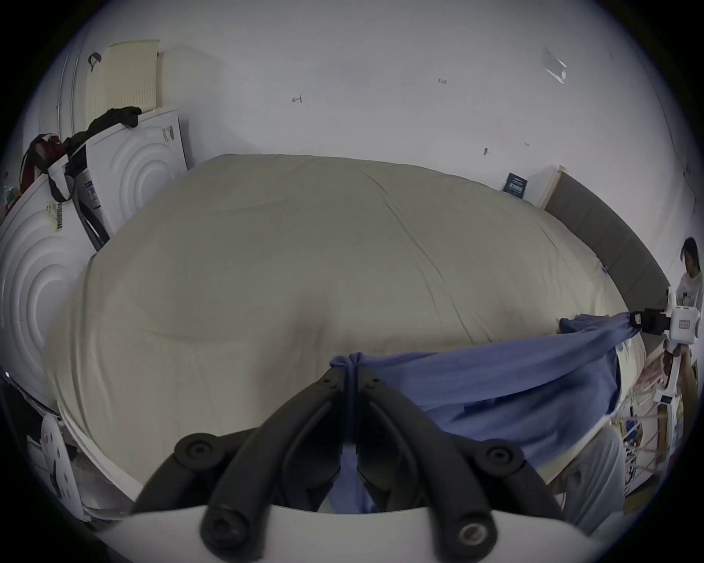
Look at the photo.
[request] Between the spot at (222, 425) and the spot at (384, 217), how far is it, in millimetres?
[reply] It comes to 464 millimetres.
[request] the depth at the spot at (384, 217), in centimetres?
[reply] That's 44.7 centimetres.
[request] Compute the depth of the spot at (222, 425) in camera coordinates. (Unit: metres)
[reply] I'd estimate 0.155 metres.
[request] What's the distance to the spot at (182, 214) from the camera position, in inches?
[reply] It's 15.5 inches away.
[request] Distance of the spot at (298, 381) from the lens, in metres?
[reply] 0.204 metres from the camera.
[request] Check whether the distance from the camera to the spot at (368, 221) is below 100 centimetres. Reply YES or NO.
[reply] YES
